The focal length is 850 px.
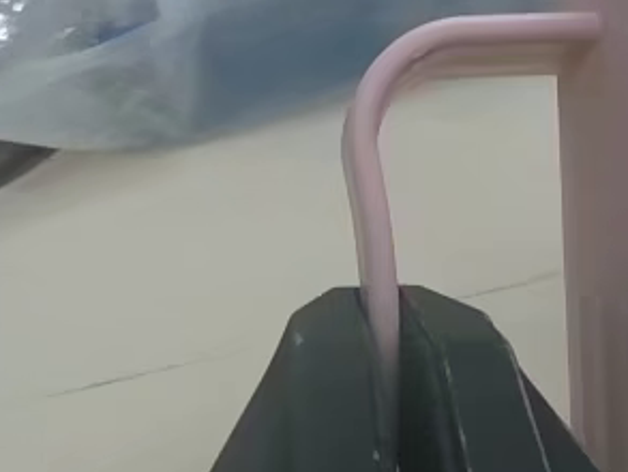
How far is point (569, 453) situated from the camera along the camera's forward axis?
0.219 feet

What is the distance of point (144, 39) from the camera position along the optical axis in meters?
0.34

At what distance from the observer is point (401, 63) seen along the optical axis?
9.5cm

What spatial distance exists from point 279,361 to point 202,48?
296 mm

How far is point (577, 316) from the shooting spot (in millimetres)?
108

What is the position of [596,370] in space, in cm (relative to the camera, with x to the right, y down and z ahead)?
(3.5, 1.7, 10.4)

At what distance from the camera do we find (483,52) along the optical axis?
0.316 feet

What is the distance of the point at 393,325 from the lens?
86 mm

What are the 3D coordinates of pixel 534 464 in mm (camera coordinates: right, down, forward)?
(17, 18, 65)

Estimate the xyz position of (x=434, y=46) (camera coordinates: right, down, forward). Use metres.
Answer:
(0.013, -0.021, 0.095)

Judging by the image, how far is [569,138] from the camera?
0.339ft

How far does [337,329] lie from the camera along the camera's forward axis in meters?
0.08

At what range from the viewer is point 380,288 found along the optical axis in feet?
0.29
